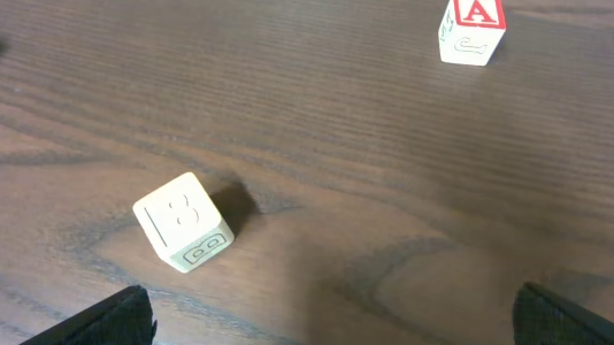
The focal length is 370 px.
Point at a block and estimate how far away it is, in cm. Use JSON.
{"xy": [187, 231], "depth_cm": 15.8}
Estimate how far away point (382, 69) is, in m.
0.237
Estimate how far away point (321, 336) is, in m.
0.169
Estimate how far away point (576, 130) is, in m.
0.221
